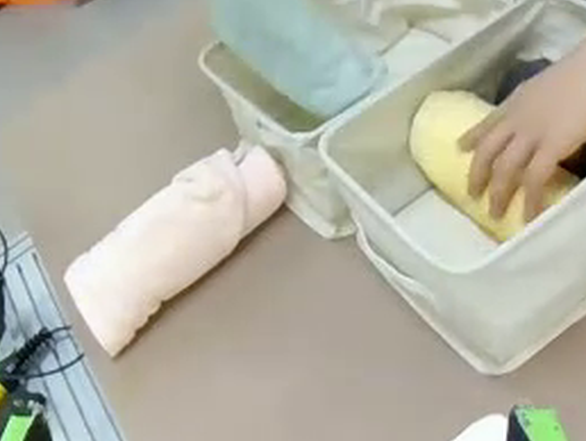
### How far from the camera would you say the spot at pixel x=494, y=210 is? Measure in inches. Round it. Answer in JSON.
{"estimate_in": 25}

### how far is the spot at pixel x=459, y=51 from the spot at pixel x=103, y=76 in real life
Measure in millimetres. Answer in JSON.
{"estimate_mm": 616}

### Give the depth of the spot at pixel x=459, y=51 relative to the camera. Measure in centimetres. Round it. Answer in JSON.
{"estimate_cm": 73}

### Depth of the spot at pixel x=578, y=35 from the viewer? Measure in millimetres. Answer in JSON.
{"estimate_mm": 727}

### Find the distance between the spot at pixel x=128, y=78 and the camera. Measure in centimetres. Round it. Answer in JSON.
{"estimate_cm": 114}

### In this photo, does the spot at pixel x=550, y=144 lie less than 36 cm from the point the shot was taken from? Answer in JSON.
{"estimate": false}

